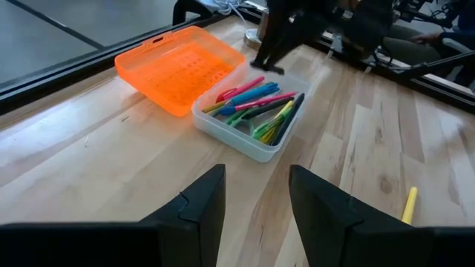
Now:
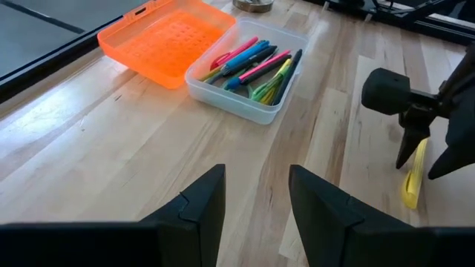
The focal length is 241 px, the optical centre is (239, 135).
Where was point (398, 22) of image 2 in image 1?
[395, 77]
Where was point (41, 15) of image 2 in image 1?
[59, 25]
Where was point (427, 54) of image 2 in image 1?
[421, 111]
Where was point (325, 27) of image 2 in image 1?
[327, 73]
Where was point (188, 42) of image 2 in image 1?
[199, 73]
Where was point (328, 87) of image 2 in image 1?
[326, 132]
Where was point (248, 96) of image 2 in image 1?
[249, 132]
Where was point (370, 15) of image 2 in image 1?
[370, 67]
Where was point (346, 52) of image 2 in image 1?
[345, 100]
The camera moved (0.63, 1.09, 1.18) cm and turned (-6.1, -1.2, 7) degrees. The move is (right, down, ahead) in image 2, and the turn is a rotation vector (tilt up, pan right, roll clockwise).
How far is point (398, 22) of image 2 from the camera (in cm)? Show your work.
Match in image 1: (395, 77)
Lens distortion: small
With the camera's turn undone = (395, 77) rotated by (6.1, 1.2, -7) degrees = (398, 28)
Disparity in y = 28 − 22 = 6 px, too small to triangulate
Depth ≈ 58.8 cm
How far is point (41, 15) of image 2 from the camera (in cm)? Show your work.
Match in image 1: (59, 25)
Lens distortion: small
With the camera's turn undone = (59, 25) rotated by (6.1, 1.2, -7) degrees = (44, 18)
Disparity in x = 44 − 41 = 3 px, too small to triangulate
Depth ≈ 195.6 cm
